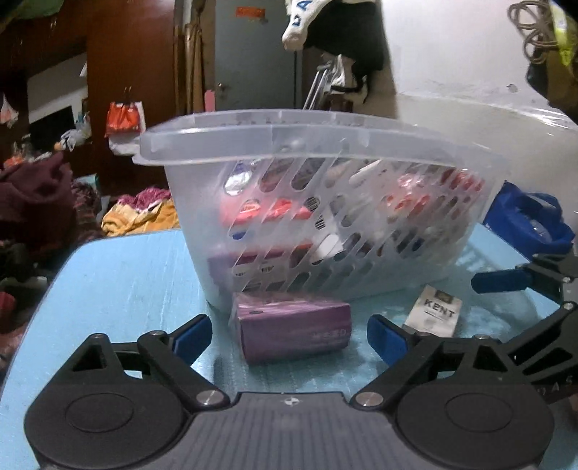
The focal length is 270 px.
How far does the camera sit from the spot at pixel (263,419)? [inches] 2 in from the camera.
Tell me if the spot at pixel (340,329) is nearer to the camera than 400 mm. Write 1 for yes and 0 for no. 1
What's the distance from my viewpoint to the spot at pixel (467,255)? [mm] I'd say 267 mm.
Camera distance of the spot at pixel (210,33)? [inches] The camera is 68 in from the spot at pixel (210,33).
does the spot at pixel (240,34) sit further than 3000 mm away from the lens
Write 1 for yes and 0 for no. 0
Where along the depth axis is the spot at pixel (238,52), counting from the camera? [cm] About 187 cm.
